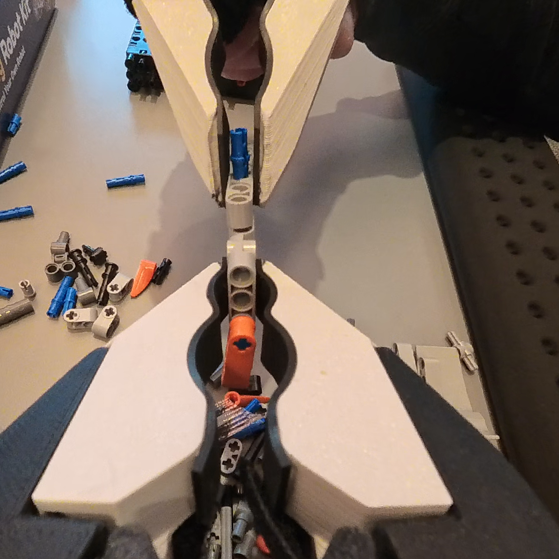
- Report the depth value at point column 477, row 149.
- 31.9 cm
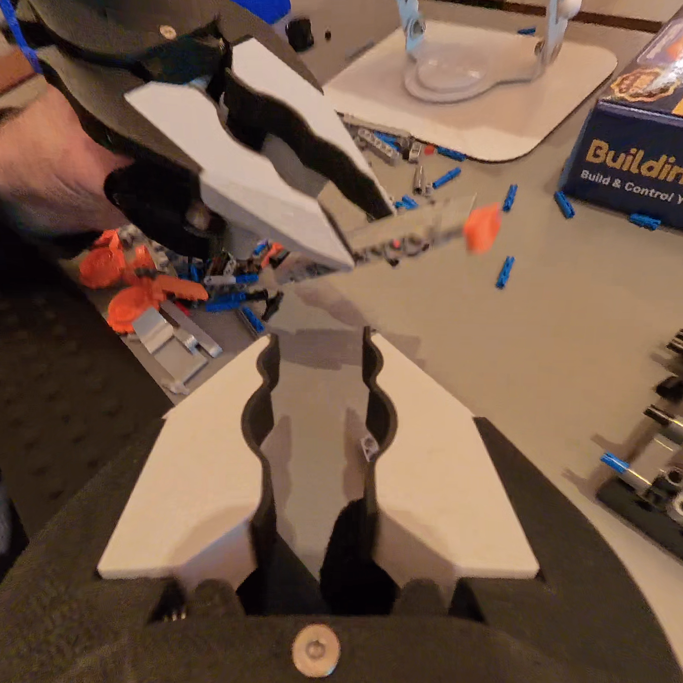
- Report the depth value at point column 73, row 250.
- 28.4 cm
